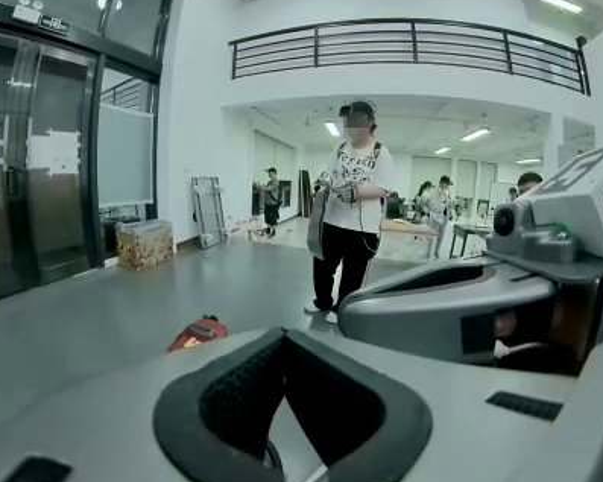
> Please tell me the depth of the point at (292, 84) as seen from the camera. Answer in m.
3.08
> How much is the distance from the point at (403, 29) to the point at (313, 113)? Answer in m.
2.10
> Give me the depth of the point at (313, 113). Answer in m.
3.93
